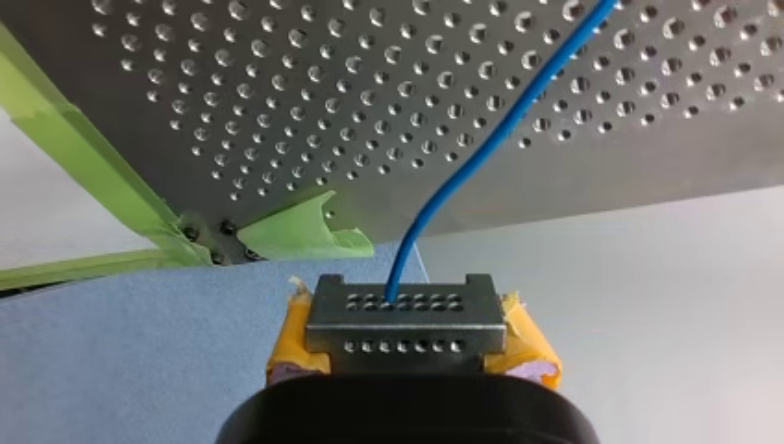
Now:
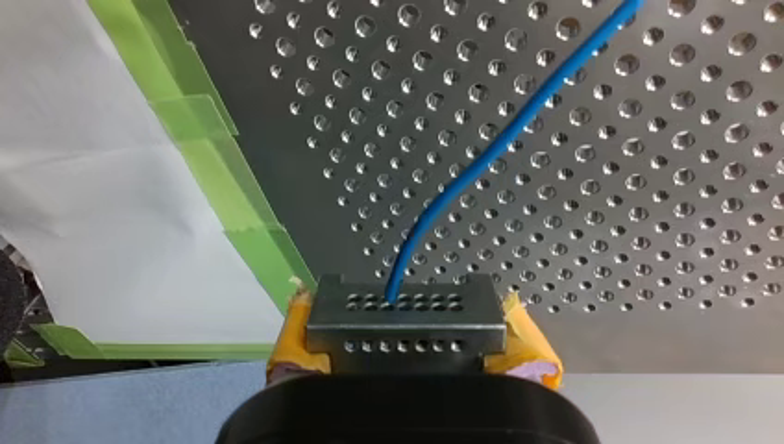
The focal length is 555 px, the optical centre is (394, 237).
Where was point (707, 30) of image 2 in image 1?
out of view
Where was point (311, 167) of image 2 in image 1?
[76, 24]
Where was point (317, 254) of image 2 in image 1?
[123, 136]
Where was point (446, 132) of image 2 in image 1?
out of view
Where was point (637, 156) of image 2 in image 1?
out of view
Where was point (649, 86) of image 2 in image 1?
out of view
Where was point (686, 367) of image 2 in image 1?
[524, 216]
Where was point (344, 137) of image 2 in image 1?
out of view
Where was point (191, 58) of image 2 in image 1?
out of view
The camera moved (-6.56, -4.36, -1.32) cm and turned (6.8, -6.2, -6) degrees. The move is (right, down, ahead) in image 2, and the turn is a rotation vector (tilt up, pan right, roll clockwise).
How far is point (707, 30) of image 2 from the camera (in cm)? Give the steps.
In image 1: out of view, so can't triangulate
Depth by eye ~ 20.8 cm
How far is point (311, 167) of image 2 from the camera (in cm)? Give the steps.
In image 1: (76, 24)
Lens distortion: small
With the camera's turn undone = (76, 24) rotated by (-6.8, 6.2, 6) degrees = (180, 79)
Disparity in x = 180 - 311 = -131 px
Pixels from centre = 180 - 394 = -214 px
Depth = (focal length * move right - pixels from centre * move ahead) / disparity = (555 * (-6.56) - (-214) * (-1.32)) / (-131) = (-3640.8 - 282.48) / (-131) = -3923.28 / (-131) = 29.9 cm
